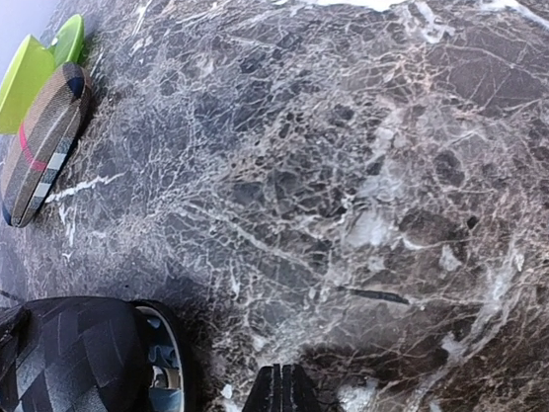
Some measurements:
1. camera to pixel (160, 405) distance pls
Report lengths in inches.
approx. 4.0 inches
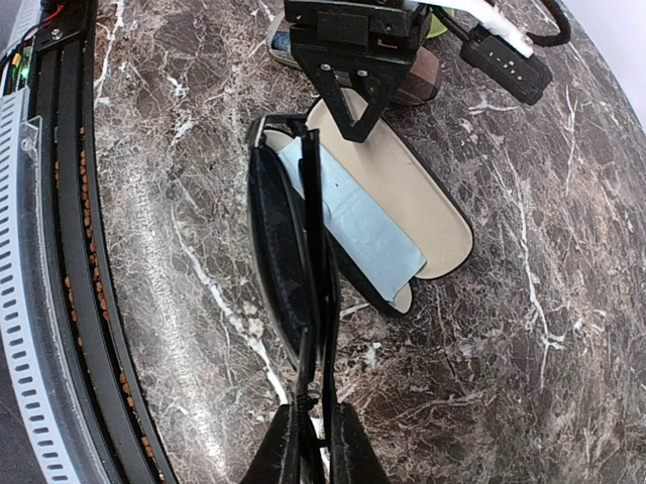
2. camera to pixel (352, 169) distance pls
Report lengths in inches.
approx. 9.8 inches
